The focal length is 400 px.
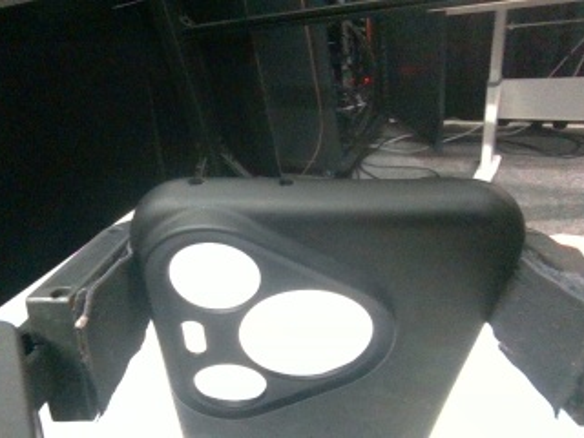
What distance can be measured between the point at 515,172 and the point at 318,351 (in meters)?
1.857

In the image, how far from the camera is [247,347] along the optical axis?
8.8cm

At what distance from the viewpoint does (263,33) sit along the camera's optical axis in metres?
1.384

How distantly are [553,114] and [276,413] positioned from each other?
5.702ft

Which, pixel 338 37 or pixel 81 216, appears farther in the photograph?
pixel 338 37

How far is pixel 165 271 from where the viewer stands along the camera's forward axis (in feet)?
0.254

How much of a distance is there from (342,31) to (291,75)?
589mm

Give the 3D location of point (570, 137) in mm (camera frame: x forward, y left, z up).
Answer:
(1822, -1248, 365)

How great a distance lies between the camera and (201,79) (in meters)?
1.521

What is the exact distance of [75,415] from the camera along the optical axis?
0.238 ft

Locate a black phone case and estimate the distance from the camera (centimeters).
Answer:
(327, 302), 8.2 centimeters

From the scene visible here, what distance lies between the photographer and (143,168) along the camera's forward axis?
1.466 m

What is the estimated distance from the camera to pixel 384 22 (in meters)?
1.845

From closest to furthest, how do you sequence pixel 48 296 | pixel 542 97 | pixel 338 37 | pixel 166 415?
1. pixel 48 296
2. pixel 166 415
3. pixel 542 97
4. pixel 338 37

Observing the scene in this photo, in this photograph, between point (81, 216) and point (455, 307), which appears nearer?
point (455, 307)

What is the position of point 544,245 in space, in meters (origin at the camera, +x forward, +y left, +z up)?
(0.082, -0.051, -0.005)

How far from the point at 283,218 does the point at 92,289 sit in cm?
3.6

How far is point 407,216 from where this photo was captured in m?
0.075
